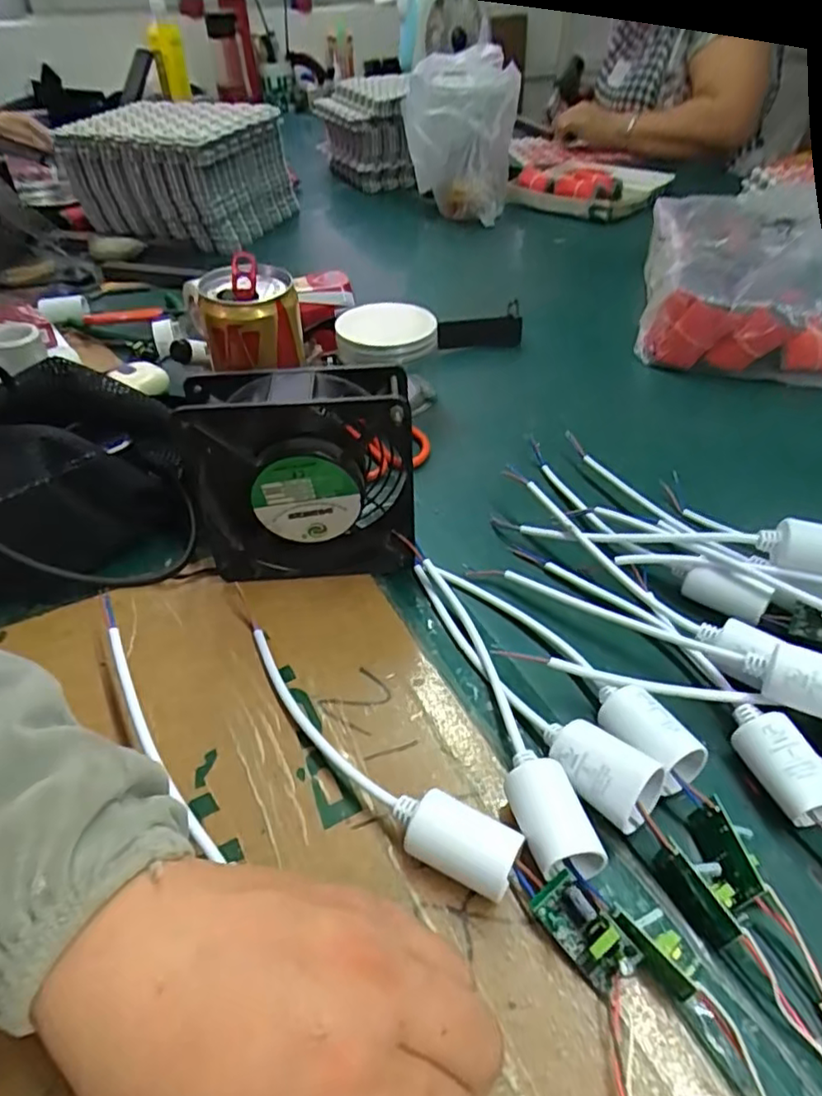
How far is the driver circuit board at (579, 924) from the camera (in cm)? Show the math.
Opposite edges: (549, 881), (627, 975)
Actual size: about 4.6 cm
Apparent size = sqrt((627 - 549)^2 + (975 - 881)^2) = 122 px
Focal length: about 620 px
Distance from the camera = focal length * actual size / apparent size = 620 * 4.6 / 122 = 23.4 cm
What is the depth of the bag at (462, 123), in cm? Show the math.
Opposite edges: (476, 44), (453, 220)
Actual size: about 24.9 cm
Apparent size = sqrt((476 - 453)^2 + (220 - 44)^2) = 177 px
Distance from the camera = focal length * actual size / apparent size = 620 * 24.9 / 177 = 87.2 cm
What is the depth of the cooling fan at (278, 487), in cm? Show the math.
Opposite edges: (184, 471), (412, 471)
Actual size: about 13.2 cm
Apparent size = 412 - 184 = 228 px
Distance from the camera = focal length * actual size / apparent size = 620 * 13.2 / 228 = 35.9 cm
